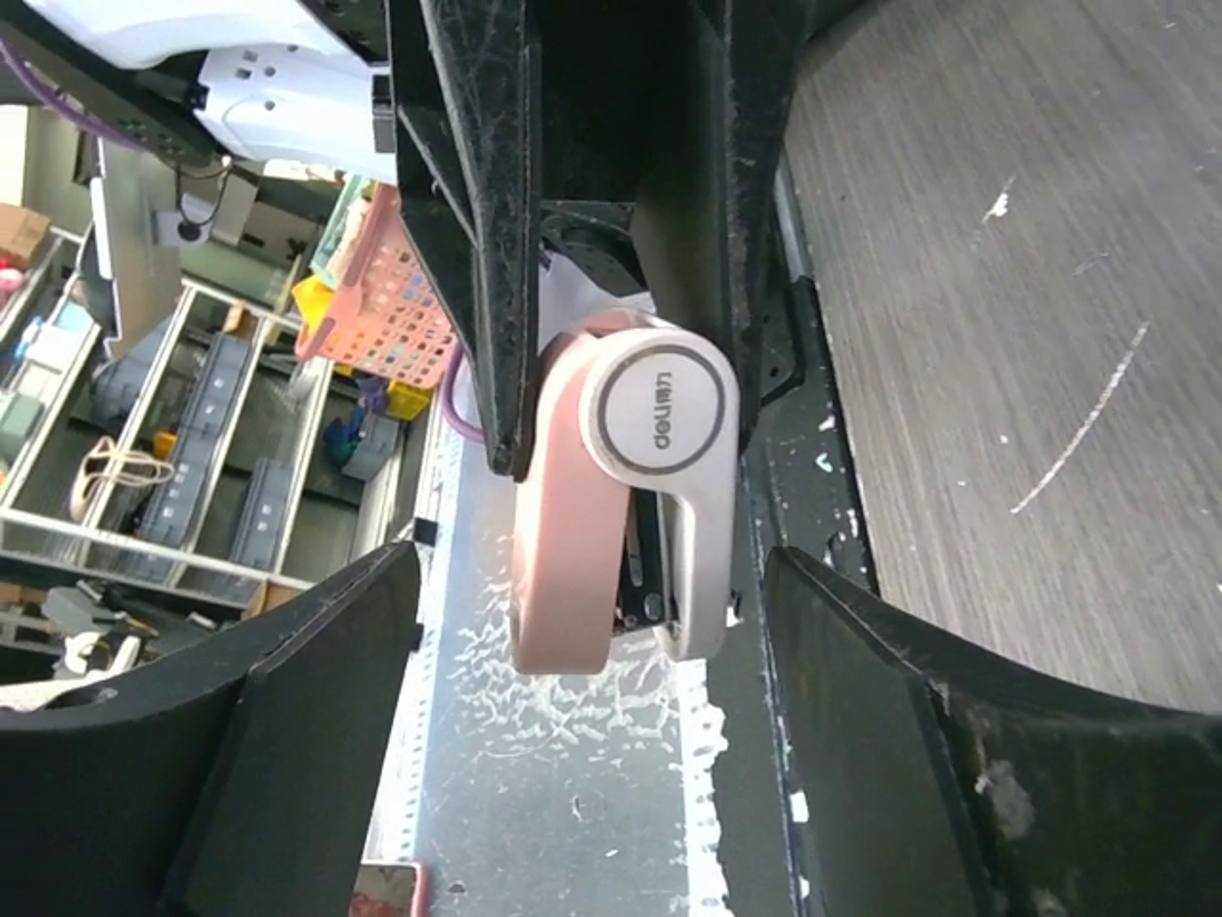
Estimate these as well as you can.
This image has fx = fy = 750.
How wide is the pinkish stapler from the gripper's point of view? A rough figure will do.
0.04 meters
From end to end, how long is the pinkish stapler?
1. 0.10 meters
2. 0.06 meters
2
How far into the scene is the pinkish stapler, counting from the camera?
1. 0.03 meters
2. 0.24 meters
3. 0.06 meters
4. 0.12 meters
4
